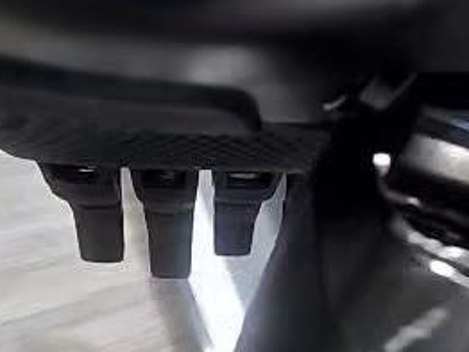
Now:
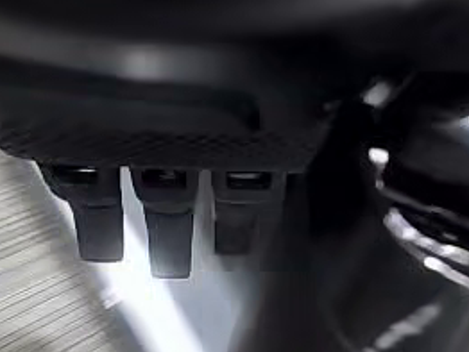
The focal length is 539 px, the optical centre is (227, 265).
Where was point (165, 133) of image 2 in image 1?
on the gripper
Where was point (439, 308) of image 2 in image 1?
on the gripper
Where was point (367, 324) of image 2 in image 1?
on the gripper
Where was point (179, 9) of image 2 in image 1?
on the gripper
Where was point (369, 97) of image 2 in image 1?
on the gripper
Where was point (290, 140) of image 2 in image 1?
on the gripper
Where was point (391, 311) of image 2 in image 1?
on the gripper
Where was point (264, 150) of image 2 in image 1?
on the gripper
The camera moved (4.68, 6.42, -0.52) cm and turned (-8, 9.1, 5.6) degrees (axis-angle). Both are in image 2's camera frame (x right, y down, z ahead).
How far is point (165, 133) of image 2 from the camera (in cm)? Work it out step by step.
Match in image 1: it moves with the camera, so can't triangulate
Depth: about 6.7 cm
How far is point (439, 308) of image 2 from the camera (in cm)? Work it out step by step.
Match in image 1: it moves with the camera, so can't triangulate
Depth: about 6.1 cm
